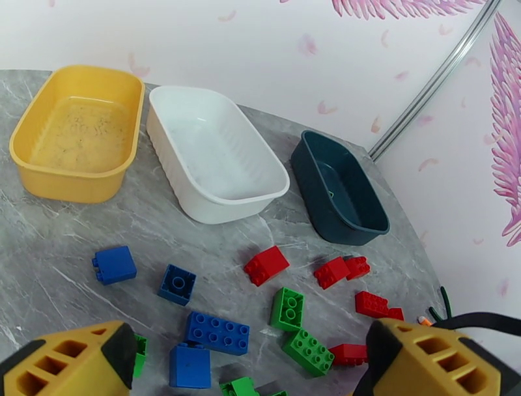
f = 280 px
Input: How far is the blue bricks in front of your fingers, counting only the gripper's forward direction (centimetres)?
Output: 10.5 cm
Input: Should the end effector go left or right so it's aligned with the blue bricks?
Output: Left
